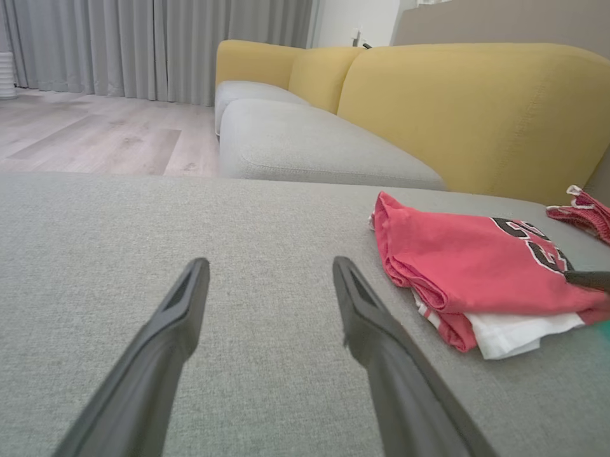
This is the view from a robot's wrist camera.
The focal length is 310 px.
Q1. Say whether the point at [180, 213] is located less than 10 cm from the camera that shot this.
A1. no

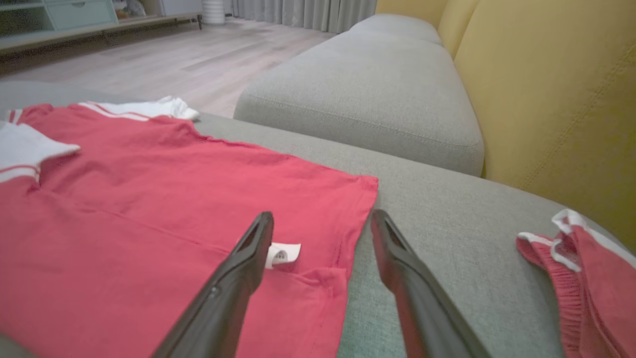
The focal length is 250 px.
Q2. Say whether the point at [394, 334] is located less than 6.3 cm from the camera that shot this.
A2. no

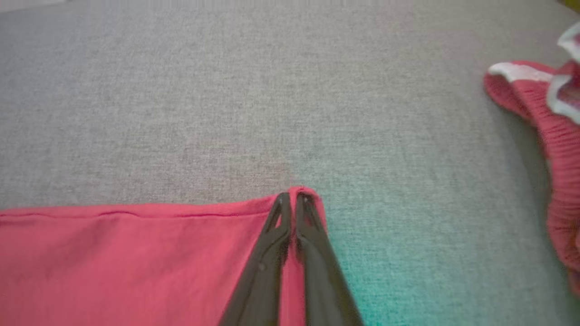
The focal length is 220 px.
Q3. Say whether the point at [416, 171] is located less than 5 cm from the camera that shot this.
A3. no

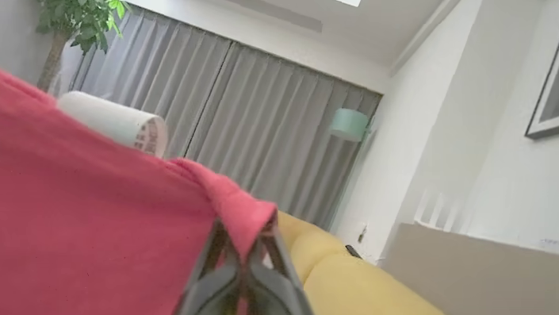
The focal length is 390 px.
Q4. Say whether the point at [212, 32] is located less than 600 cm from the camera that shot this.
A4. yes

